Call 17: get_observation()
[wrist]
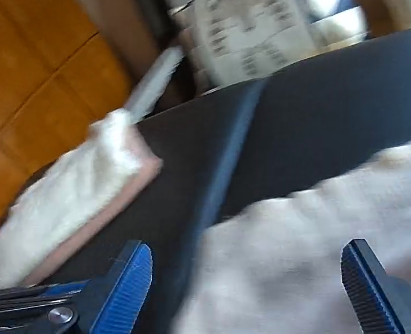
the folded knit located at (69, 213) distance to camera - 48.5 cm
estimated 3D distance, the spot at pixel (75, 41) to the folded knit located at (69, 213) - 116.9 cm
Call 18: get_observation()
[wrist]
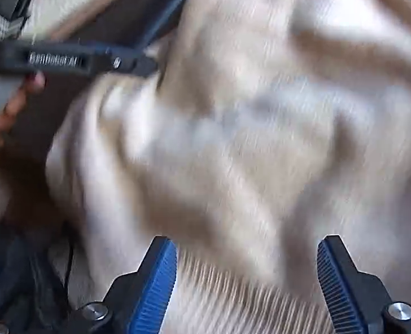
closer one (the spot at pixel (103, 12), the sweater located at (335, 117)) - the sweater located at (335, 117)
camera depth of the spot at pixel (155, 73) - 27.9 cm
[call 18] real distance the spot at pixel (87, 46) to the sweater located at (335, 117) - 17.0 cm
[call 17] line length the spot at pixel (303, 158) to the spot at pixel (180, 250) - 15.8 cm
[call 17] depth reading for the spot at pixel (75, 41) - 140.1 cm
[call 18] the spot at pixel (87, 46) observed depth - 22.1 cm
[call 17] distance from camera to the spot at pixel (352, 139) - 31.5 cm
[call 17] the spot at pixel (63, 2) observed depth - 136.3 cm
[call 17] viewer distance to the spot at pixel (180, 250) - 35.4 cm
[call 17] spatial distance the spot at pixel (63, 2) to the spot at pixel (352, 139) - 149.8 cm
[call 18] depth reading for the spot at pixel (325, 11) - 23.2 cm
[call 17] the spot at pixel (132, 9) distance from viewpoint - 139.7 cm
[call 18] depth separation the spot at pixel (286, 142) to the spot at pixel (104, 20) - 31.7 cm
